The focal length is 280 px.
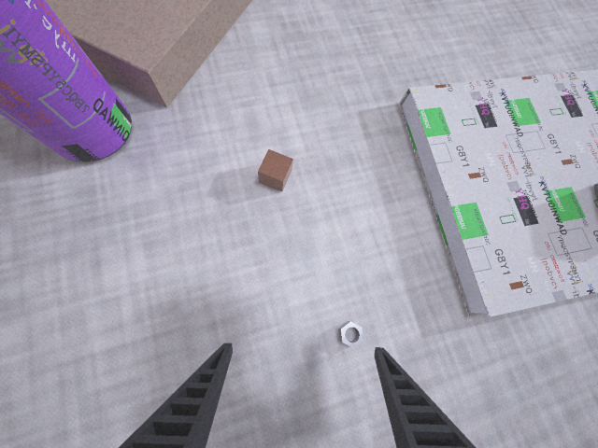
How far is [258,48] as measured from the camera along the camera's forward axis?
0.224 meters

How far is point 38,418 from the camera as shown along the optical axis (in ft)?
0.475

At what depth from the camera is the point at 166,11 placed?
7.24 inches

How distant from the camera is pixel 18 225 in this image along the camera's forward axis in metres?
0.170

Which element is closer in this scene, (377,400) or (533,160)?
(377,400)

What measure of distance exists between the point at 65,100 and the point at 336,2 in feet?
0.751

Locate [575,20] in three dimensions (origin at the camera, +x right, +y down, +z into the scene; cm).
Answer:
(26.8, -19.8, 26.8)

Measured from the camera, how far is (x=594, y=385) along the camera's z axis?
0.575 ft

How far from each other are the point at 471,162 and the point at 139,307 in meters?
0.234

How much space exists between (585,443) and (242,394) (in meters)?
0.207

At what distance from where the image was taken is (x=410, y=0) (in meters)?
0.255

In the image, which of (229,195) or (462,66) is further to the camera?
(462,66)

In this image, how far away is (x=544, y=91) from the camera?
214mm

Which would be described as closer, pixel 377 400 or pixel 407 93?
pixel 377 400

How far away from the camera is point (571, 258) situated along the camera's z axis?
0.178 metres

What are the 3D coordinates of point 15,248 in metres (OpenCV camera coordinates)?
(-0.171, 0.015, 0.166)

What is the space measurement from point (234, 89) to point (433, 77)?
0.164 meters
